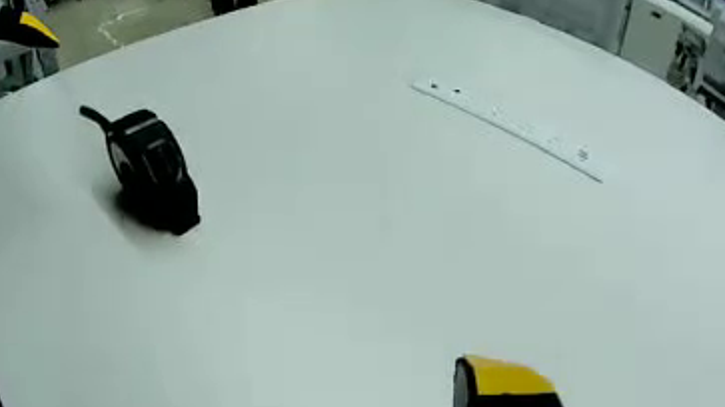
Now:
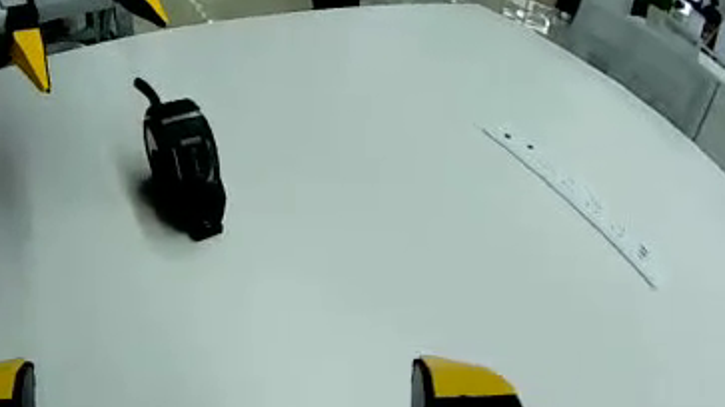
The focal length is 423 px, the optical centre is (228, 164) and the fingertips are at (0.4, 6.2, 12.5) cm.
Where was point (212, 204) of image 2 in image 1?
[186, 199]
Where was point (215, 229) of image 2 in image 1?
[194, 221]
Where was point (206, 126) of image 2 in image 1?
[166, 129]
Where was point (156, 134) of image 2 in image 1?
[123, 145]
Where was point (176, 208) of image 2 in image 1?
[152, 210]
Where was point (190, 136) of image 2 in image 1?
[154, 140]
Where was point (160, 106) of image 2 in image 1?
[115, 122]
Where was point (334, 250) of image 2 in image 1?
[304, 217]
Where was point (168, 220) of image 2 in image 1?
[147, 222]
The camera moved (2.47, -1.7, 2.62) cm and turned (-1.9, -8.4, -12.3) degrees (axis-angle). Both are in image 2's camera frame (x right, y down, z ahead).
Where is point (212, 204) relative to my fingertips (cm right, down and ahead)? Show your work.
Same point in image 1: (186, 199)
Lens distortion: small
Corrected for the turn = (186, 199) rotated by (1.9, 8.4, 12.3) degrees = (243, 182)
Shift in x = 243 - 212 = 31 px
Pixels from centre = 243 - 228 = 15 px
Depth = (focal length * move right - pixels from centre * move ahead) / shift = (423 * 2.47 - 15 * 2.62) / 31 = (1044.81 - 39.3) / 31 = 1005.51 / 31 = 32.4 cm
Right of the camera = (x - centre x) * depth / focal length = (212 - 228) * 32.4 / 423 = -1.2 cm
Down from the camera = (y - centre y) * depth / focal length = (204 - 164) * 32.4 / 423 = 3.1 cm
From the fingertips = (right, down, depth) - fingertips = (-1.2, 3.1, 32.4) - (0.4, 6.2, 12.5) = (-1.6, -3.1, 19.9) cm
Is that point where the fingertips would close? no
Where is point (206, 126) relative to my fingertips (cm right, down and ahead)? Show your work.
Same point in image 1: (166, 129)
Lens distortion: small
Corrected for the turn = (166, 129) rotated by (1.9, 8.4, 12.3) degrees = (238, 110)
Shift in x = 238 - 206 = 32 px
Pixels from centre = 238 - 228 = 10 px
Depth = (focal length * move right - pixels from centre * move ahead) / shift = (423 * 2.47 - 10 * 2.62) / 32 = (1044.81 - 26.2) / 32 = 1018.61 / 32 = 31.8 cm
Right of the camera = (x - centre x) * depth / focal length = (206 - 228) * 31.8 / 423 = -1.7 cm
Down from the camera = (y - centre y) * depth / focal length = (126 - 164) * 31.8 / 423 = -2.9 cm
From the fingertips = (right, down, depth) - fingertips = (-1.7, -2.9, 31.8) - (0.4, 6.2, 12.5) = (-2.1, -9.1, 19.3) cm
Is that point where the fingertips would close? no
